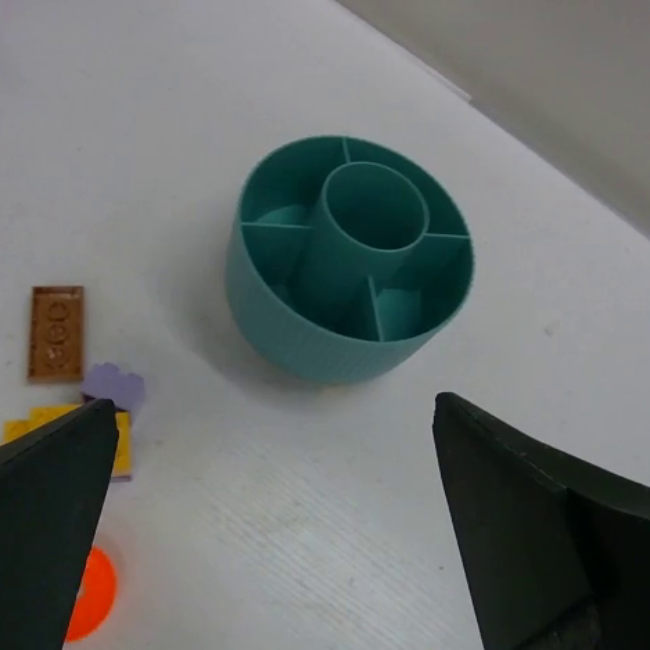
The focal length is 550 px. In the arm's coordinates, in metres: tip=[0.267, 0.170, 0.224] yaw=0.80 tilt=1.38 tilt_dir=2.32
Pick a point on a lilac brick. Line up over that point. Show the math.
Lilac brick: at (104, 381)
Going straight down, the gripper lands at: (204, 531)
Gap right in the picture ≈ -0.066 m
Gap up in the picture ≈ 0.075 m
Picture right, in the arm's axes = (cos(yaw), sin(yaw)) = (cos(0.80), sin(0.80)) = (0.697, 0.717)
Picture up, in the arm's axes = (-sin(yaw), cos(yaw)) = (-0.717, 0.697)
Move = gap right · picture right + gap up · picture up = -0.066 · (0.697, 0.717) + 0.075 · (-0.717, 0.697) = (-0.100, 0.005) m
Goal = tip + move = (0.267, 0.170) + (-0.100, 0.005) = (0.167, 0.175) m
Length of the move = √((-0.100)² + 0.005²) = 0.100 m
Lined up to begin with (within 0.02 m)? 0.100 ≥ 0.02, so no
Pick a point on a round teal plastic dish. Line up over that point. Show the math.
Round teal plastic dish: at (351, 252)
Going straight down, the gripper lands at: (204, 531)
Gap right in the picture ≈ 0.060 m
Gap up in the picture ≈ 0.128 m
Picture right, in the arm's axes = (cos(yaw), sin(yaw)) = (cos(0.80), sin(0.80)) = (0.697, 0.717)
Picture up, in the arm's axes = (-sin(yaw), cos(yaw)) = (-0.717, 0.697)
Move = gap right · picture right + gap up · picture up = 0.060 · (0.697, 0.717) + 0.128 · (-0.717, 0.697) = (-0.050, 0.132) m
Goal = tip + move = (0.267, 0.170) + (-0.050, 0.132) = (0.217, 0.302) m
Length of the move = √((-0.050)² + 0.132²) = 0.141 m
Lined up to begin with (within 0.02 m)? 0.141 ≥ 0.02, so no
